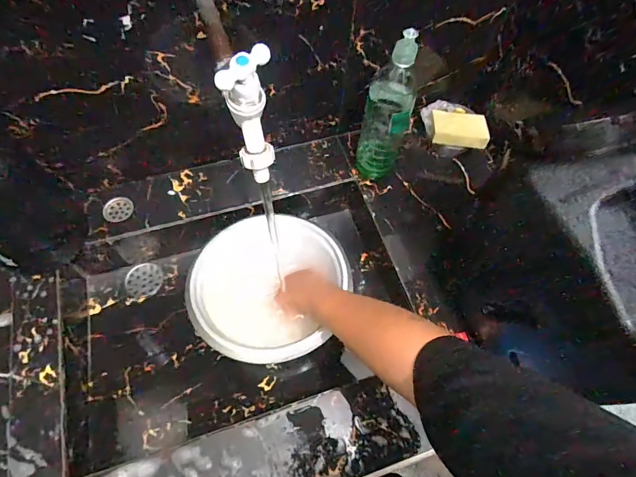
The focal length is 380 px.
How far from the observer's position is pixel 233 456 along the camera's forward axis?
0.507m

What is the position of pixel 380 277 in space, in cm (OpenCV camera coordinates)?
(12.3, 7.7, 74.2)

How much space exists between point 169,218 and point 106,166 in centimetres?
13.7

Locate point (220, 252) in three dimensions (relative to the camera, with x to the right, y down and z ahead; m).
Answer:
(-0.160, 0.024, 0.618)

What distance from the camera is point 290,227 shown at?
25.89 inches

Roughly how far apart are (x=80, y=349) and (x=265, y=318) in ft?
1.088

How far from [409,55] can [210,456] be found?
60.6 cm

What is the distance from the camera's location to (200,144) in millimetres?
701

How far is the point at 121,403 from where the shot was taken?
607 mm

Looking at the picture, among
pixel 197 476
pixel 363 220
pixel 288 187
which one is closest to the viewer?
pixel 197 476

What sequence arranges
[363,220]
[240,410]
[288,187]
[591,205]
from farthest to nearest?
1. [363,220]
2. [288,187]
3. [240,410]
4. [591,205]

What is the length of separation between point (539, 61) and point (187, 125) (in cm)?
60.9

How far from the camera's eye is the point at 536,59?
621mm

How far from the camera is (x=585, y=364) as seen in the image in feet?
1.306

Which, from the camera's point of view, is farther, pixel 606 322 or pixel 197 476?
pixel 197 476

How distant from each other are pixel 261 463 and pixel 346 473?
0.115 meters

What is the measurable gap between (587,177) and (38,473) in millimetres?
727

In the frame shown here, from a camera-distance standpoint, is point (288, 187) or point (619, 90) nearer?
point (619, 90)

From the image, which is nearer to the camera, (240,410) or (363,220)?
(240,410)

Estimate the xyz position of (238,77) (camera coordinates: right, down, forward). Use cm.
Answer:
(-6.1, -12.3, 28.8)

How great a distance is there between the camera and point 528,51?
0.630 meters

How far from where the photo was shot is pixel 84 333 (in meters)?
0.670

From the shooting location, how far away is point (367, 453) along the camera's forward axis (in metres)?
0.515
